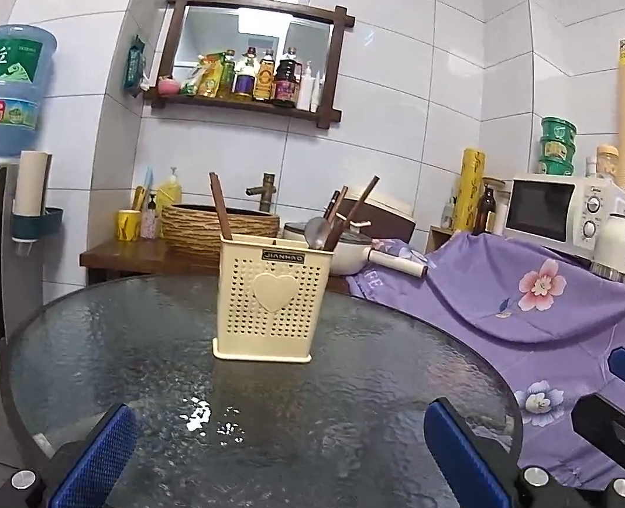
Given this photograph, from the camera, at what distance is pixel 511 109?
51.44 inches

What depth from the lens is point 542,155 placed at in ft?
3.612

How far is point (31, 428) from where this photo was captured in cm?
21.8

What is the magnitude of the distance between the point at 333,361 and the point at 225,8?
147.0cm

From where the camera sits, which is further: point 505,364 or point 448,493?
point 505,364

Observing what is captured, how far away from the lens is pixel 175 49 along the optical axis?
1.216 meters

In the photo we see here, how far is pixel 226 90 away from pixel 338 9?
62.2 cm

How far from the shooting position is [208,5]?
3.961ft

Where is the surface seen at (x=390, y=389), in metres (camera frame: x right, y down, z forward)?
(0.105, 0.175, 0.440)

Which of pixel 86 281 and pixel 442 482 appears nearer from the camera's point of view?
pixel 442 482

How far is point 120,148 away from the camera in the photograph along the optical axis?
1.095 m

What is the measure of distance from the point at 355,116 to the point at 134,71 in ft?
2.883

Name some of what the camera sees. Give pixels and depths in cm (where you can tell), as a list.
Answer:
- purple floral cloth (575, 311): 71.3 cm
- cream plastic utensil holder (272, 300): 44.4 cm
- woven basket (212, 227)
- round glass table (142, 352)
- microwave (557, 214): 94.9 cm

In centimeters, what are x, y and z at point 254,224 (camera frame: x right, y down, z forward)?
(-16.6, -8.6, 102.4)

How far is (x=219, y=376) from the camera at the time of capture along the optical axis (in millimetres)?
401

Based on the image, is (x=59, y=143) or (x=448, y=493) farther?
(x=59, y=143)

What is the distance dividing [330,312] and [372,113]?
3.394ft

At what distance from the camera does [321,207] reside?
1466 mm
